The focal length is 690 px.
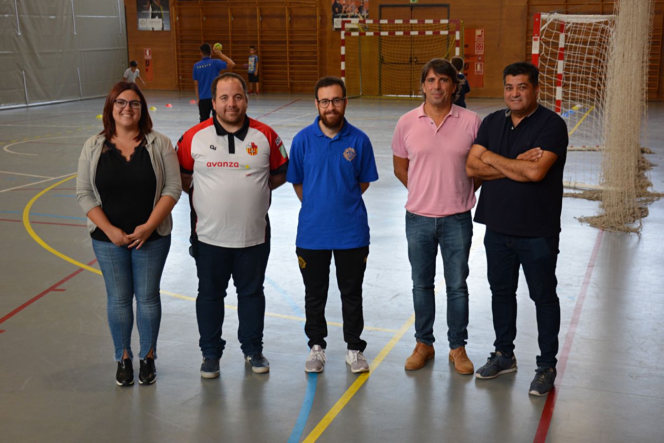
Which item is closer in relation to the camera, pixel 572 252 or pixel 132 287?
pixel 132 287

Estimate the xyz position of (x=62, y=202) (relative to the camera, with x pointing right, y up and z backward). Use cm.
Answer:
(-352, 25, -901)

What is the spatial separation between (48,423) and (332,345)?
1842mm

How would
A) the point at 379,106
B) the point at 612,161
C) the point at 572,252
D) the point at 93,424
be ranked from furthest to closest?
the point at 379,106 → the point at 612,161 → the point at 572,252 → the point at 93,424

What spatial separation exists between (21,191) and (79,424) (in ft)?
22.2

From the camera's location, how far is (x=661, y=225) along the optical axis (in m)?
7.84

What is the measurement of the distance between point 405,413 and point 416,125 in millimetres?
1656

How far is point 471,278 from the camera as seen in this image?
612 centimetres

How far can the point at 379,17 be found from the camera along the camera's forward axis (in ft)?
75.8

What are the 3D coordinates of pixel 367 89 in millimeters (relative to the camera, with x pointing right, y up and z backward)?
(1210, 4541, -23797)

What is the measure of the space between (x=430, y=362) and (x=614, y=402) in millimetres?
1107

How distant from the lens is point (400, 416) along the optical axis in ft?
12.3

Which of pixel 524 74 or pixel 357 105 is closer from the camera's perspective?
pixel 524 74

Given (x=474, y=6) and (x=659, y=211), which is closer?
(x=659, y=211)

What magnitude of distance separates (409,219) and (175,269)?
294 cm

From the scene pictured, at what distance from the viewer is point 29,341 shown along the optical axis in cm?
477

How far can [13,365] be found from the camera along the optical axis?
440 centimetres

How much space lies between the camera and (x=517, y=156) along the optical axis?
3.80 meters

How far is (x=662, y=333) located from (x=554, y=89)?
1718 cm

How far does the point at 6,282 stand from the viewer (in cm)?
598

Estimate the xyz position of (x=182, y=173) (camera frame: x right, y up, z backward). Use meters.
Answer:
(-0.90, 0.29, -4.16)

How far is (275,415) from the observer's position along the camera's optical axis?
3.77 meters

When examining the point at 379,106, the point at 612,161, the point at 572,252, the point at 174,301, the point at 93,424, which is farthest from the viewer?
the point at 379,106
